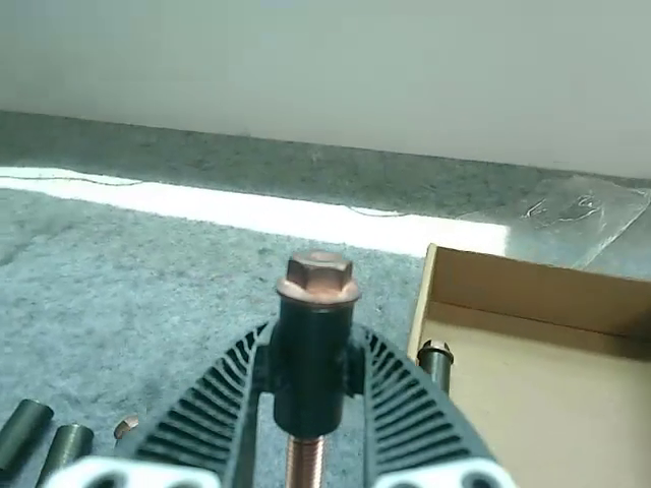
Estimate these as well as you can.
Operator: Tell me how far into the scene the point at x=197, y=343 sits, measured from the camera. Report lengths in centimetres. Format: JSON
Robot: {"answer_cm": 28.8}
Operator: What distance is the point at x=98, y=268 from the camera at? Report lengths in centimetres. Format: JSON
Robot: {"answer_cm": 33.7}
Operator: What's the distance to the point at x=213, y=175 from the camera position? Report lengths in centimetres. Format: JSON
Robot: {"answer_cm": 43.7}
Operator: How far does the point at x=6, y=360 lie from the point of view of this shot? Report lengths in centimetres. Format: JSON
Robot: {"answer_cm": 27.6}
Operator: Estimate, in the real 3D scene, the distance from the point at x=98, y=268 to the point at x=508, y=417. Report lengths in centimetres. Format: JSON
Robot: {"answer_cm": 29.2}
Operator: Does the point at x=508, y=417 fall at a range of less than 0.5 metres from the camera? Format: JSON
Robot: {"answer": true}
